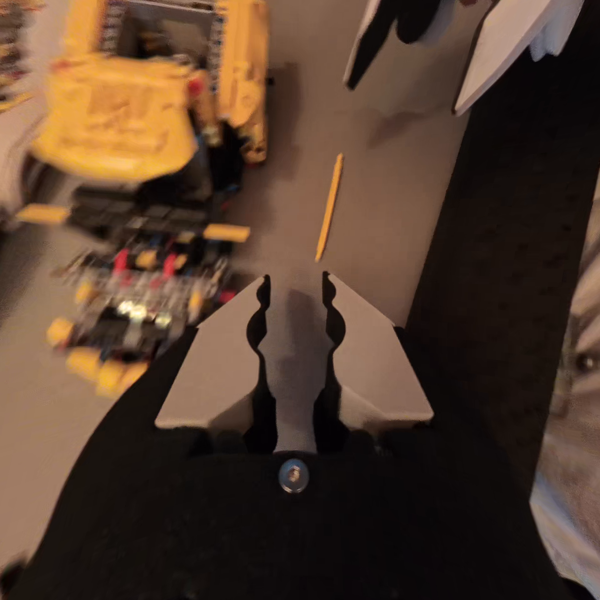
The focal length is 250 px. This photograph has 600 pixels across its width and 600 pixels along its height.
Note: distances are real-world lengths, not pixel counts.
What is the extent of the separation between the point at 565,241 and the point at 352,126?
0.18m

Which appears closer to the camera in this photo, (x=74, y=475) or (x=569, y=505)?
(x=74, y=475)

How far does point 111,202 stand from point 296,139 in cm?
13.7

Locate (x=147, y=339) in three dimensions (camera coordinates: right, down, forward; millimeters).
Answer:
(-88, 23, 145)

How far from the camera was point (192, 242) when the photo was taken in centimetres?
15.3

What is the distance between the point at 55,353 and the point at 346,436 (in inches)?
7.81

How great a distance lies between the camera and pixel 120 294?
0.15 m

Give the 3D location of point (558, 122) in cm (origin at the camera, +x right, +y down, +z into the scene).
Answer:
(19.6, -13.4, 19.1)

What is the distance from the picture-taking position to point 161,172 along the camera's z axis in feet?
0.39

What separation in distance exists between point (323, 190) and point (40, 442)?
0.25 m

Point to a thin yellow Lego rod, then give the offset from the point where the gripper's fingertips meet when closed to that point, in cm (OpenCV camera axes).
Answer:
(329, 207), offset (2.2, -5.4, 3.5)

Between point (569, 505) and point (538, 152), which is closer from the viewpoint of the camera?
point (569, 505)

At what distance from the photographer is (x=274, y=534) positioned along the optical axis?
0.138ft

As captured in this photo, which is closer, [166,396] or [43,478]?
[166,396]

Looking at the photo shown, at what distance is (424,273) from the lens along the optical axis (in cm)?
18.4

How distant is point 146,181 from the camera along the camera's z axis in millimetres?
145

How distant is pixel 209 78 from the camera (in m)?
0.15

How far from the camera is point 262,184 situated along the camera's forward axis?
19.0cm
